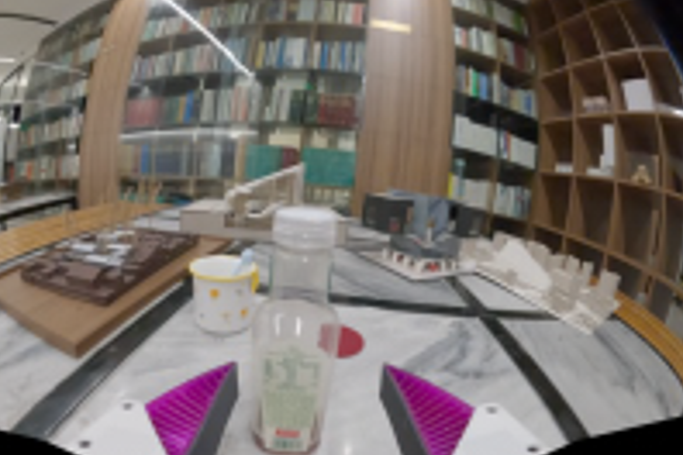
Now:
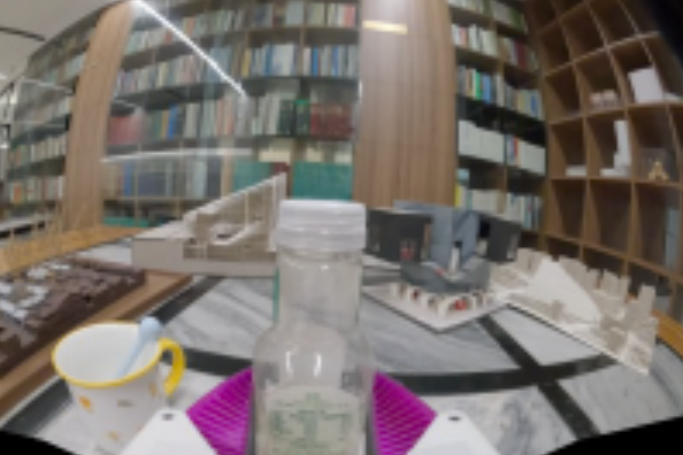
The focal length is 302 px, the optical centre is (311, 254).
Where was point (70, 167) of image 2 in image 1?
[86, 146]
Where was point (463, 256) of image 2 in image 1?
[436, 231]
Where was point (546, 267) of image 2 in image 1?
[512, 246]
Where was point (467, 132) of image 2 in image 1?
[462, 126]
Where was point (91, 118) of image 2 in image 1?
[108, 101]
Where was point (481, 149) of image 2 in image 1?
[474, 143]
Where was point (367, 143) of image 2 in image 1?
[369, 132]
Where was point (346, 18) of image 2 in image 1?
[355, 16]
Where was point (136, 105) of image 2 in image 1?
[151, 89]
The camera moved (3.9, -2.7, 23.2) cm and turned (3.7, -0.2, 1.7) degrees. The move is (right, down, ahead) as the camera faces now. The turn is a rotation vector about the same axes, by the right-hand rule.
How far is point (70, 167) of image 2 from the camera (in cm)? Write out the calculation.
In image 1: (86, 146)
Lens distortion: too large to triangulate
Depth ≈ 231.4 cm
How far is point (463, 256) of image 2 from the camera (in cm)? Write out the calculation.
In image 1: (436, 231)
Lens distortion: too large to triangulate
Depth ≈ 56.3 cm
